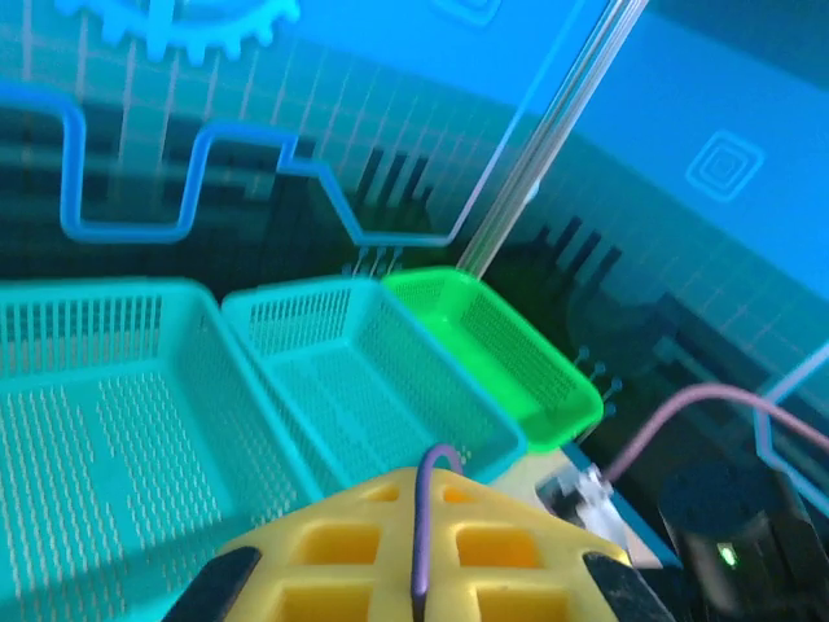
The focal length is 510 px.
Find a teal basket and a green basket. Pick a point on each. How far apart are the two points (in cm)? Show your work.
Teal basket: pixel (372, 389), depth ≈ 74.1 cm
Green basket: pixel (536, 385), depth ≈ 88.3 cm
Gap across the image ≈ 27.6 cm
Depth gap = 88.3 - 74.1 = 14.2 cm
Total distance = √(gap across the image² + depth gap²) = √(27.6² + 14.2²) = 31.0 cm
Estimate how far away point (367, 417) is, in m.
0.69
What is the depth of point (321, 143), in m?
0.63
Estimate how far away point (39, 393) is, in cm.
52.3
